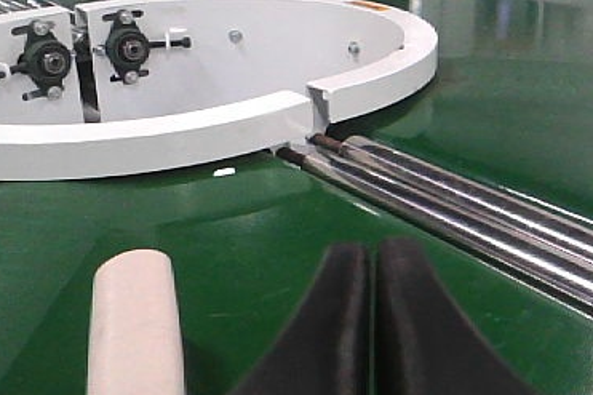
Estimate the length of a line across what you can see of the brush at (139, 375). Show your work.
Real size ≈ 4.1 cm
Edges: (87, 375), (184, 375)
Apparent size = 184 - 87 = 97 px
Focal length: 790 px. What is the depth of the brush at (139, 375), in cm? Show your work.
Depth = focal length * real size / apparent size = 790 * 4.1 / 97 = 33.4 cm
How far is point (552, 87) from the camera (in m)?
0.858
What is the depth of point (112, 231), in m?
0.545
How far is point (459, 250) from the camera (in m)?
0.515
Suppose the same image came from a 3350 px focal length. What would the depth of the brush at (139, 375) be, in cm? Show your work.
Depth = focal length * real size / apparent size = 3350 * 4.1 / 97 = 141.6 cm
